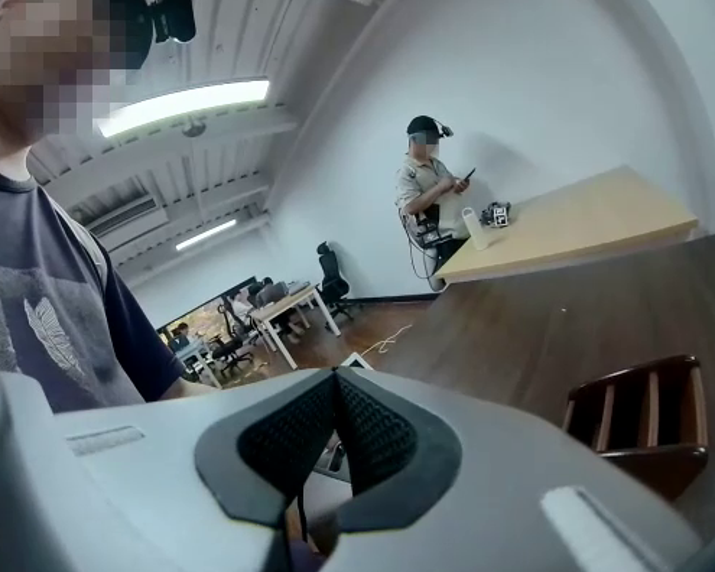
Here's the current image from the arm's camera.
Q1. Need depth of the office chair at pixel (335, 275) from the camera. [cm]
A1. Approx. 313.4 cm

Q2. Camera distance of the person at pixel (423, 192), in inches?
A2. Approx. 48.1 in

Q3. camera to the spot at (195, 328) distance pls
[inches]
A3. Approx. 146.3 in

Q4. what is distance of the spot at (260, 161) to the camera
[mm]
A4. Approx. 2988 mm

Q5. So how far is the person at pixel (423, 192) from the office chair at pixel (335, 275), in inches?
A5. Approx. 82.0 in

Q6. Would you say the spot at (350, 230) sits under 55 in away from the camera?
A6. No

